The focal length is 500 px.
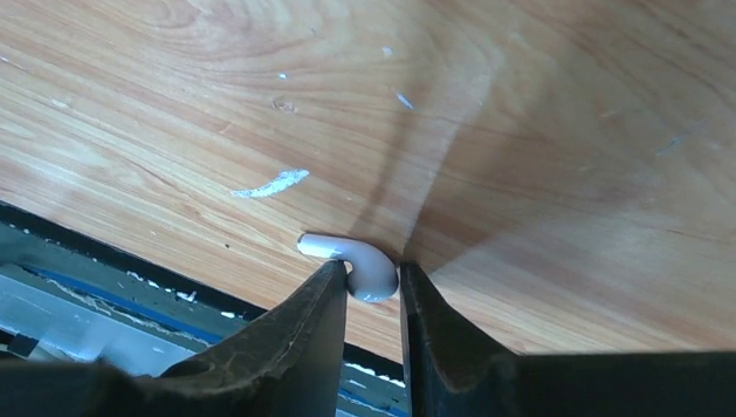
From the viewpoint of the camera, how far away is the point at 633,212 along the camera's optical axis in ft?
0.31

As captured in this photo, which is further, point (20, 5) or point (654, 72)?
point (20, 5)

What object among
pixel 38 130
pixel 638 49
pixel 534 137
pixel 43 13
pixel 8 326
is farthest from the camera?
pixel 8 326

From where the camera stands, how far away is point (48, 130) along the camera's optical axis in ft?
0.51

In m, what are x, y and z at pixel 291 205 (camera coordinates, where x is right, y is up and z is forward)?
(-0.021, 0.001, 0.141)

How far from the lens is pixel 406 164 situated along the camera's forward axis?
0.353ft

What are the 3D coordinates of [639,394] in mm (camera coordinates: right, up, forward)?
(18, -12, 31)

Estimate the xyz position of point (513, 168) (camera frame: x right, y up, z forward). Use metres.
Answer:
(0.028, 0.008, 0.097)

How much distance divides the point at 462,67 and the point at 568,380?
0.06 meters

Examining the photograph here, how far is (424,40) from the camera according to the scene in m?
0.08

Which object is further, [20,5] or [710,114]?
[20,5]

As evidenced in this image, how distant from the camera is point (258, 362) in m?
0.07

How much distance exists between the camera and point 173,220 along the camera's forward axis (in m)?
0.18

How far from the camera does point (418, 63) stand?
0.276 ft

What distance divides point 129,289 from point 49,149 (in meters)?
0.15

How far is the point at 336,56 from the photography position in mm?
90

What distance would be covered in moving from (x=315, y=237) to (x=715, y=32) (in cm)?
11.2

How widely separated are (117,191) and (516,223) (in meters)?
0.14

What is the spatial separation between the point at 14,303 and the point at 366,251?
1.527 feet

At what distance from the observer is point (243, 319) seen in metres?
0.27

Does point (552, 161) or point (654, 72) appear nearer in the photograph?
point (654, 72)

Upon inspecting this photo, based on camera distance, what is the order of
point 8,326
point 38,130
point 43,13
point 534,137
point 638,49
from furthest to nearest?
point 8,326
point 38,130
point 43,13
point 534,137
point 638,49

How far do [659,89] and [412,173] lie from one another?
0.05m
